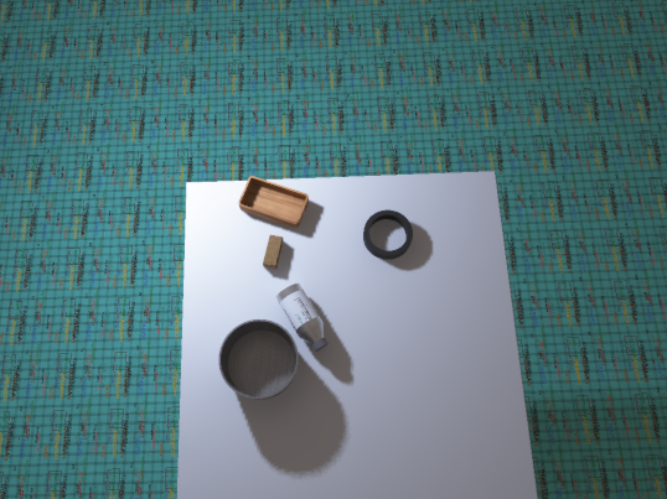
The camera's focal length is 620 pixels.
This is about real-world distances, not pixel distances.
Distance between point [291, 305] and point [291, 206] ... 22.6 centimeters
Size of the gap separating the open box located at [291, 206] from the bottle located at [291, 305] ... 12.5 centimeters
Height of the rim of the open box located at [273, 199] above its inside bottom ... 2.2 centimeters
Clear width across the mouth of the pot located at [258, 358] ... 13.8 centimeters
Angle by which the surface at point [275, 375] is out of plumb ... 90 deg
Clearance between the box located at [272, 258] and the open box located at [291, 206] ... 3.2 centimeters
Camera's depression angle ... 71 deg
